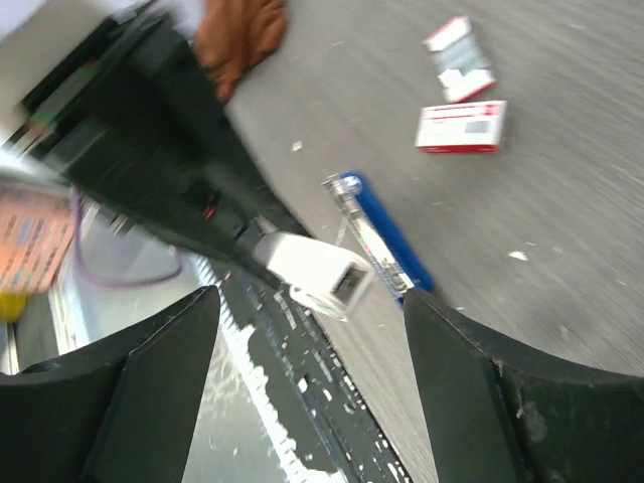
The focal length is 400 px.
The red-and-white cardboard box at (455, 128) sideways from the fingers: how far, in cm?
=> 12.2 centimeters right, more or less.
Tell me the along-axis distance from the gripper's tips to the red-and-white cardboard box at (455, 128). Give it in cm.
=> Approx. 21.3 centimeters.
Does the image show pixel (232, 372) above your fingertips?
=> No.
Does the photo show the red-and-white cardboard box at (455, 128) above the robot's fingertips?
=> Yes.
